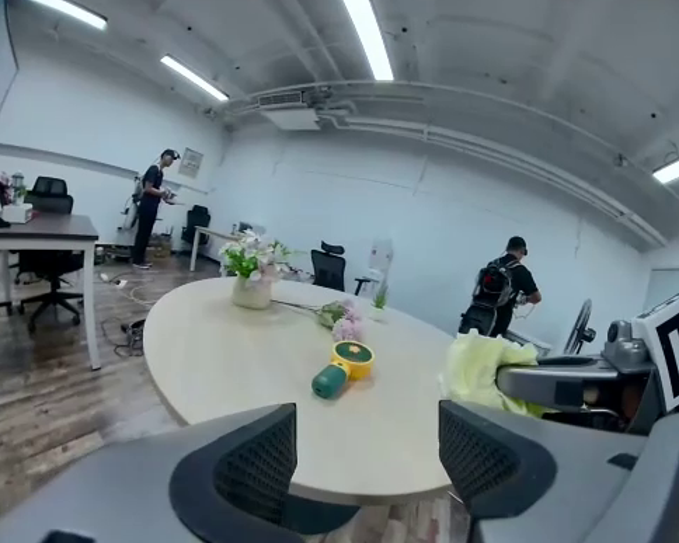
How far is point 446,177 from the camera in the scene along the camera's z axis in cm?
282.0

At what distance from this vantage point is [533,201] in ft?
7.61

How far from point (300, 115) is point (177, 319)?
3.87 m

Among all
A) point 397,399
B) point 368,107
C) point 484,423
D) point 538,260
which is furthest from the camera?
point 368,107

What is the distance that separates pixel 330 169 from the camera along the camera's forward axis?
3.53 m

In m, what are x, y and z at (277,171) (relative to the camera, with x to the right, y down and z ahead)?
(-1.203, -1.908, 3.951)

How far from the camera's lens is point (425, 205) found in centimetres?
291.2

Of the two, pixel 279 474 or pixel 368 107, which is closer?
pixel 279 474

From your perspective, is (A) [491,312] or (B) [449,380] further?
(A) [491,312]

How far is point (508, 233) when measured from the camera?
244.7 cm

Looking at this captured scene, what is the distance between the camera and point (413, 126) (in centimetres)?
253.3

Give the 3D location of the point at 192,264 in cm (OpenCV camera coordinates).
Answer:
(-266.7, -18.9, 358.6)

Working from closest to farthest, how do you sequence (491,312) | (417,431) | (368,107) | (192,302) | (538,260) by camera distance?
(417,431), (192,302), (491,312), (538,260), (368,107)

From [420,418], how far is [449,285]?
281.5 centimetres

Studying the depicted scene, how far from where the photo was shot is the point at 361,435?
220 millimetres

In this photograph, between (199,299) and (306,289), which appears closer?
(199,299)

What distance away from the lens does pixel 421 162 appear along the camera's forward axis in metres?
2.97

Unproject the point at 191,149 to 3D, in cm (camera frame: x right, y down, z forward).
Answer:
(-313.6, -263.0, 388.9)

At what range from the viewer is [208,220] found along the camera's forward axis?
15.036ft

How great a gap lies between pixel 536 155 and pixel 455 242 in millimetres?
1730

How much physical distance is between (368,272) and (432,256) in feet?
3.17

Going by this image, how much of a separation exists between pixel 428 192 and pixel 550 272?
2128 mm

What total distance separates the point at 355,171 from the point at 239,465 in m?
3.72
